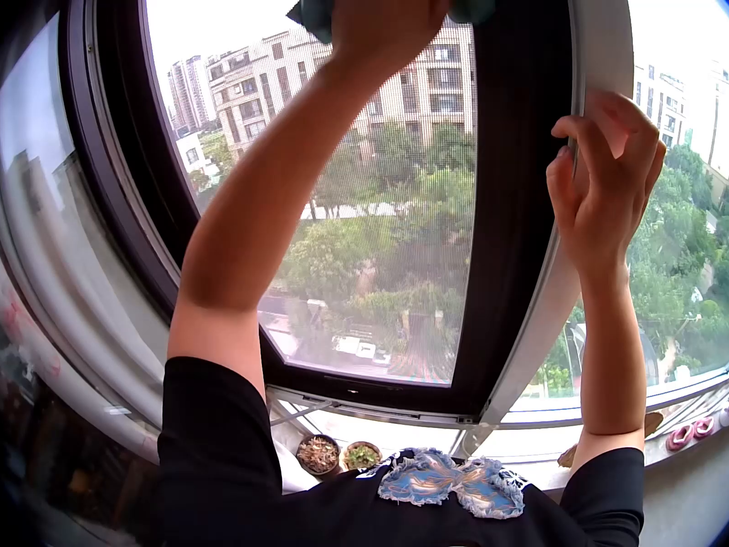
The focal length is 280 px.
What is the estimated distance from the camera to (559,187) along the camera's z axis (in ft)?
0.540

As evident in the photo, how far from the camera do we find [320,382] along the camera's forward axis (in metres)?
0.711

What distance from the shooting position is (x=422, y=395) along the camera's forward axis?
1.899 feet

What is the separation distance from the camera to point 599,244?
154 mm

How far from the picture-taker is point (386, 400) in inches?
24.30

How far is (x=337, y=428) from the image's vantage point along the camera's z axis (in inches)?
44.00

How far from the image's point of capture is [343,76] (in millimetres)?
178

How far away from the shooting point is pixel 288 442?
2.719 ft
